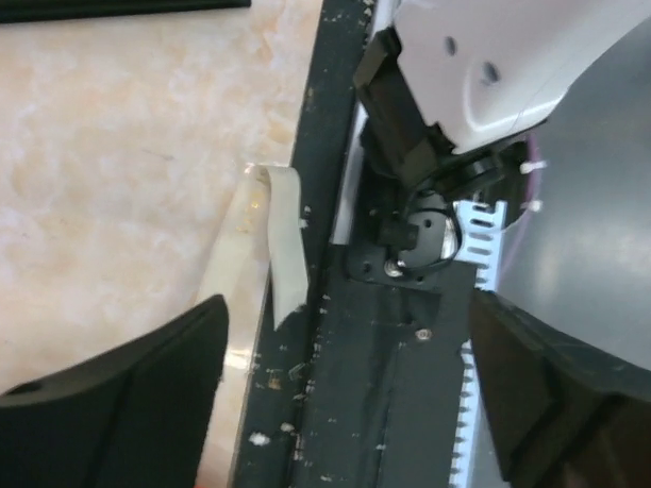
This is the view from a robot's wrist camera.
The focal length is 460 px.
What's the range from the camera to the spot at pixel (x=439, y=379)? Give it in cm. 33 centimeters from the camera.
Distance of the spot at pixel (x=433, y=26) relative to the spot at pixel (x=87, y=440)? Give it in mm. That's roughly 161 millimeters.
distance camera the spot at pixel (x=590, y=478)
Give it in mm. 76 millimeters.
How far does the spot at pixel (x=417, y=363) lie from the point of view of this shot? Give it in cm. I'd say 33 centimeters.
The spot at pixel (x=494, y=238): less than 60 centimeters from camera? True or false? True.
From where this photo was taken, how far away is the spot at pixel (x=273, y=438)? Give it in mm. 322 millimeters or so.
